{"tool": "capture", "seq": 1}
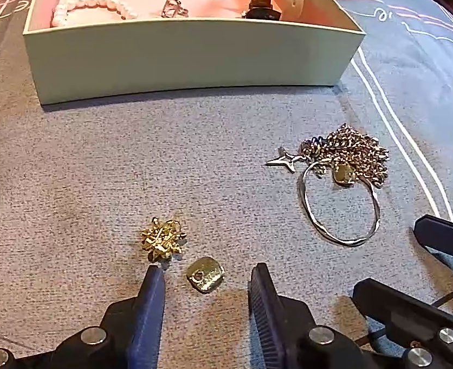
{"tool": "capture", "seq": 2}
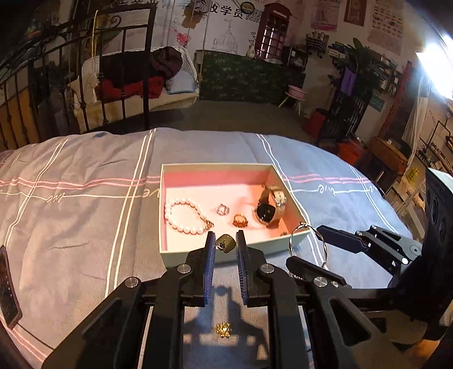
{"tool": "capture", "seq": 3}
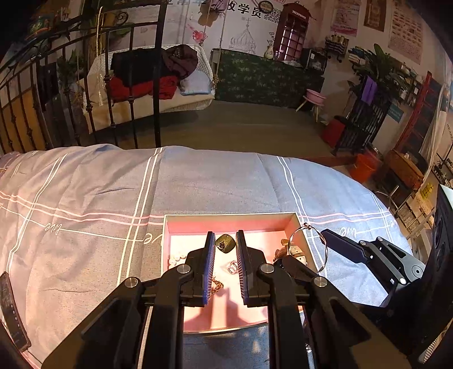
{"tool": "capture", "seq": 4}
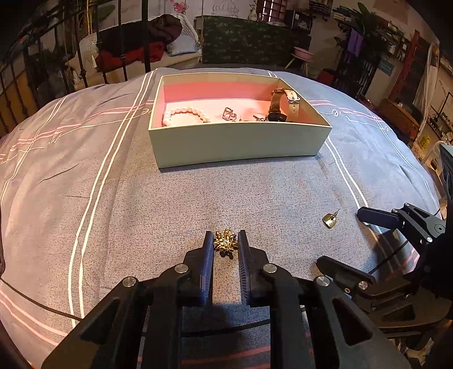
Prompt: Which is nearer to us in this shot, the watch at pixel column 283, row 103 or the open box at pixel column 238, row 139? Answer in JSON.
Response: {"value": "open box"}

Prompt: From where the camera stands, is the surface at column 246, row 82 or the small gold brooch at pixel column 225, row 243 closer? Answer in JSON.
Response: {"value": "small gold brooch at pixel column 225, row 243"}

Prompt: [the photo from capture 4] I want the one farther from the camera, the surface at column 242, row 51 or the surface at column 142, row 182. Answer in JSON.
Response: {"value": "surface at column 242, row 51"}

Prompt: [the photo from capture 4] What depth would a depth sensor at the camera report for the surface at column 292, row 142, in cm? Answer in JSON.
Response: {"value_cm": 17.6}

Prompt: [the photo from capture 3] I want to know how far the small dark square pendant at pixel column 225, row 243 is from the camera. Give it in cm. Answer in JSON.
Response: {"value_cm": 12.5}

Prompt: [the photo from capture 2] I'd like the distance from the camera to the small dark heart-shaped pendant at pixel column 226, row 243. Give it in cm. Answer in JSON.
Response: {"value_cm": 12.6}

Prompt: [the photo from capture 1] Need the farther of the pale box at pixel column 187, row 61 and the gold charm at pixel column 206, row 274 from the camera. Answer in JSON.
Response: {"value": "pale box"}

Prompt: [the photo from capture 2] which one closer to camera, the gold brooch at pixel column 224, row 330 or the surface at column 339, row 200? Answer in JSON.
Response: {"value": "gold brooch at pixel column 224, row 330"}

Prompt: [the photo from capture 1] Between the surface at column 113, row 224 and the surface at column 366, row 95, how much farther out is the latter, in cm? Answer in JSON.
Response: {"value_cm": 9.5}

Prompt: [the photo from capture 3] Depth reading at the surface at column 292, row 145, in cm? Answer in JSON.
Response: {"value_cm": 160.2}

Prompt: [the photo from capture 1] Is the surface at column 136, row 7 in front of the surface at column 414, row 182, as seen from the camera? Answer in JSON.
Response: {"value": false}

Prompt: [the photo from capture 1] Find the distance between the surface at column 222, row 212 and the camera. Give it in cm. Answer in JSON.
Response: {"value_cm": 14.7}

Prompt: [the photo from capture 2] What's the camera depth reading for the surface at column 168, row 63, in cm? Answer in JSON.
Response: {"value_cm": 120.3}

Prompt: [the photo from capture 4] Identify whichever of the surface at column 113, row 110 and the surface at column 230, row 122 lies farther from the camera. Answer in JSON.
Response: {"value": "surface at column 113, row 110"}

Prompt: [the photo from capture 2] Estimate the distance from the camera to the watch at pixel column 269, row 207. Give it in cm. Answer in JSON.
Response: {"value_cm": 28.8}

